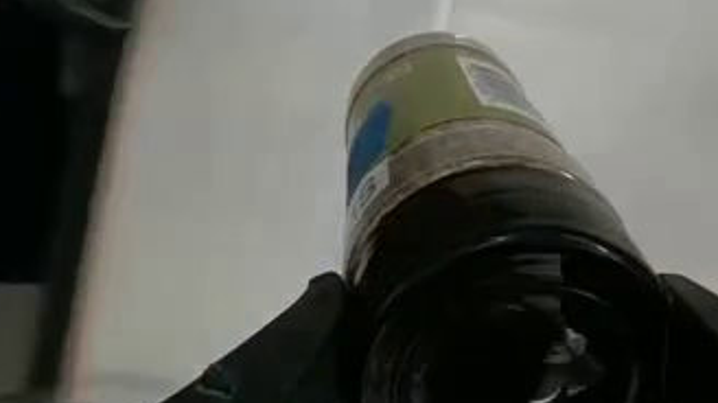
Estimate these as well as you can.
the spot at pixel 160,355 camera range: 36.5 cm
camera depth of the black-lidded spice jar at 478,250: 8.4 cm
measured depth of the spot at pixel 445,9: 33.0 cm
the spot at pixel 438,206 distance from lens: 9.4 cm
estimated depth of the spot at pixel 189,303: 36.4 cm
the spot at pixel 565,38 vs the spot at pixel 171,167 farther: the spot at pixel 171,167
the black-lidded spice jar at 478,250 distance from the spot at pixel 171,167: 30.5 cm
